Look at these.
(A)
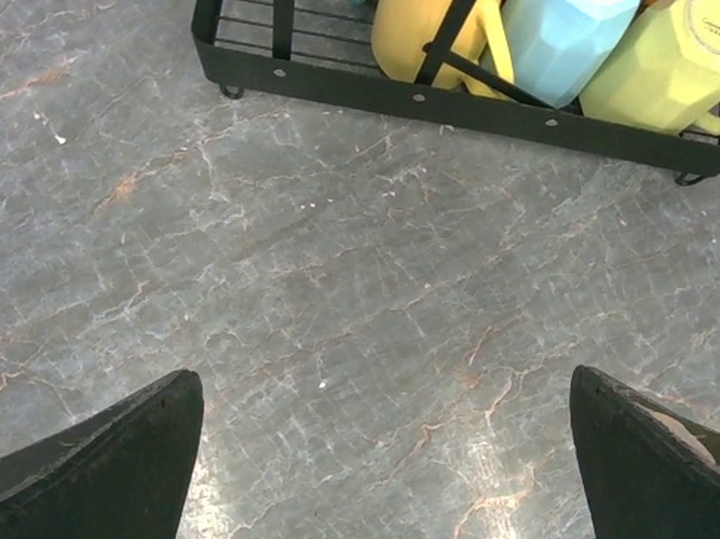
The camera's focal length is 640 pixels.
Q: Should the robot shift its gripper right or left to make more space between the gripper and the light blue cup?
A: left
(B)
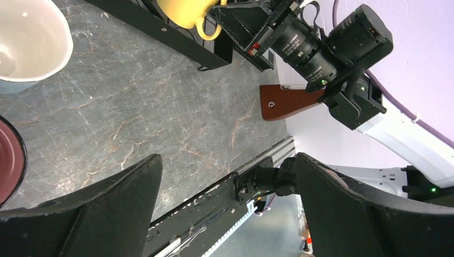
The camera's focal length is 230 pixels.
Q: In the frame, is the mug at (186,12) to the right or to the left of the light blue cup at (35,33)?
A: right
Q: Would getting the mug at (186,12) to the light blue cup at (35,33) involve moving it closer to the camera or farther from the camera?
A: closer
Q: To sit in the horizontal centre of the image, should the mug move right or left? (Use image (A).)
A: left
